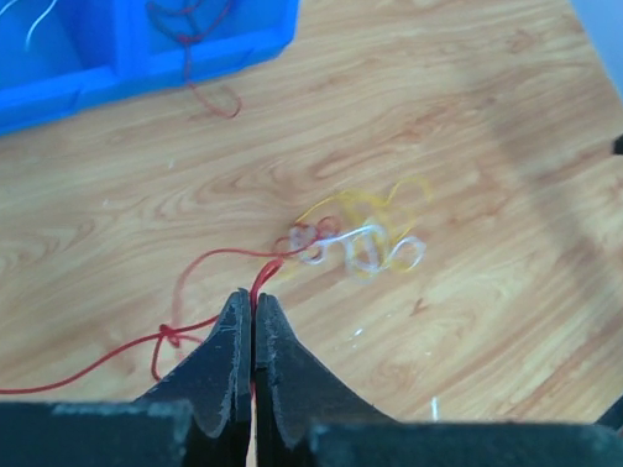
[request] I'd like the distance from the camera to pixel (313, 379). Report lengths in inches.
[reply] roughly 3.5 inches
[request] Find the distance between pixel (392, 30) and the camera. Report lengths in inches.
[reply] roughly 24.3 inches
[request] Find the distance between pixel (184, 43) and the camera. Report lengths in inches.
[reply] roughly 18.7 inches
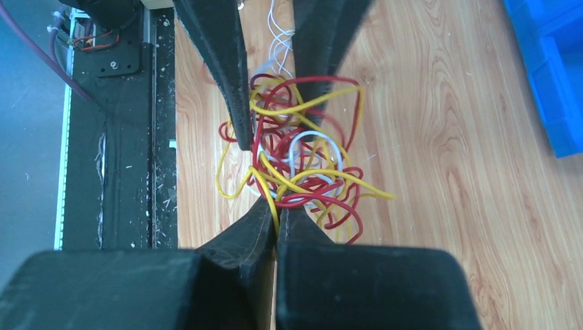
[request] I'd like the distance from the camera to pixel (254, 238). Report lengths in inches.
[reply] roughly 3.4 inches
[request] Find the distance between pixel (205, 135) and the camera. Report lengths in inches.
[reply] roughly 16.1 inches
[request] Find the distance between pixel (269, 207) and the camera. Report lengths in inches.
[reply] roughly 4.5 inches
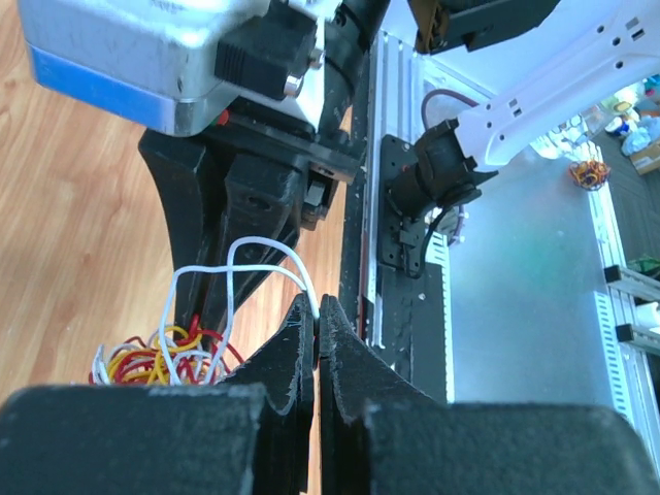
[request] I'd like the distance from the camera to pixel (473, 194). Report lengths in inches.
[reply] roughly 19.6 inches
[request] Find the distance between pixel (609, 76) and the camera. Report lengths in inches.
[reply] roughly 14.6 inches
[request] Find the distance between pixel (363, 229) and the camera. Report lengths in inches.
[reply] roughly 22.5 inches
